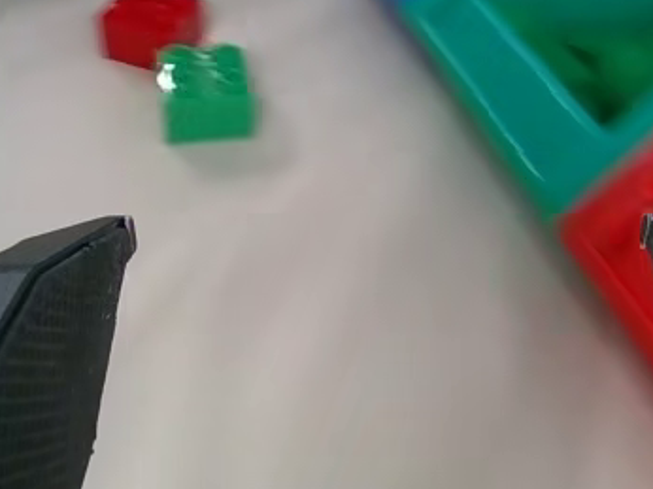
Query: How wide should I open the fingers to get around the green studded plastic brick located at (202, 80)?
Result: 1.2 in.
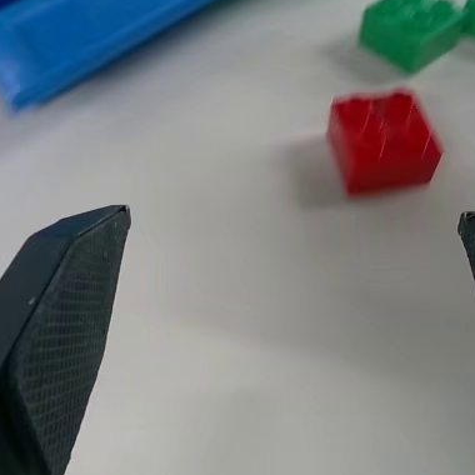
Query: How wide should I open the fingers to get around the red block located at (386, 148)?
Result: 1.4 in.
